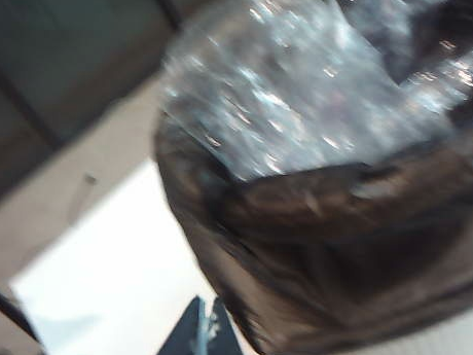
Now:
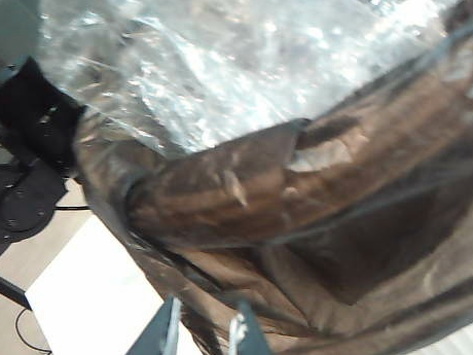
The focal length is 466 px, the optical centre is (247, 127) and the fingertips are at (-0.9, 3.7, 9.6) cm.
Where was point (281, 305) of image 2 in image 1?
[312, 295]
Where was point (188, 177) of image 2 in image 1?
[276, 190]
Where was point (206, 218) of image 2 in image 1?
[285, 220]
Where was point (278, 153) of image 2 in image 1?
[345, 183]
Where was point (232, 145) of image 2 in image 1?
[310, 173]
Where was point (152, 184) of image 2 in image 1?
[244, 191]
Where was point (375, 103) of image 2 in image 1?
[414, 161]
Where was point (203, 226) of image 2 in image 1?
[281, 225]
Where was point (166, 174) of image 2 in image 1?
[257, 186]
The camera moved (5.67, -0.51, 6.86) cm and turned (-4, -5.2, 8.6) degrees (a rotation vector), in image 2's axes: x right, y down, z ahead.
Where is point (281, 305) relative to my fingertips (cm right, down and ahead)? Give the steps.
Same point in image 1: (312, 295)
Lens distortion: small
Without the rotation = (312, 295) rotated by (4, 5.2, -8.6) degrees = (376, 247)
Disparity in x = 376 - 281 = 95 px
Pixels from centre = 376 - 247 = 129 px
Depth = (focal length · move right - pixels from centre · move ahead) / disparity = (466 · 5.67 - 129 · 6.86) / 95 = (2642.22 - 884.94) / 95 = 1757.28 / 95 = 18.5 cm
Right of the camera = (x - centre x) · depth / focal length = (281 - 247) · 18.5 / 466 = 1.3 cm
Down from the camera = (y - centre y) · depth / focal length = (305 - 127) · 18.5 / 466 = 7.1 cm
From the fingertips = (right, down, depth) - fingertips = (1.3, 7.1, 18.5) - (-0.9, 3.7, 9.6) = (2.2, 3.4, 8.9) cm
Would the fingertips close on that exact spot? no
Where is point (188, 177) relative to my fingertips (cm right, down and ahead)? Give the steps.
Same point in image 1: (276, 190)
Lens distortion: small
Without the rotation = (276, 190) rotated by (4, 5.2, -8.6) degrees = (325, 149)
Disparity in x = 325 - 188 = 137 px
Pixels from centre = 325 - 247 = 78 px
Depth = (focal length · move right - pixels from centre · move ahead) / disparity = (466 · 5.67 - 78 · 6.86) / 137 = (2642.22 - 535.08) / 137 = 2107.14 / 137 = 15.4 cm
Right of the camera = (x - centre x) · depth / focal length = (188 - 247) · 15.4 / 466 = -1.9 cm
Down from the camera = (y - centre y) · depth / focal length = (177 - 127) · 15.4 / 466 = 1.7 cm
From the fingertips = (right, down, depth) - fingertips = (-1.9, 1.7, 15.4) - (-0.9, 3.7, 9.6) = (-1.0, -2.0, 5.8) cm
Would the fingertips close on that exact spot? no
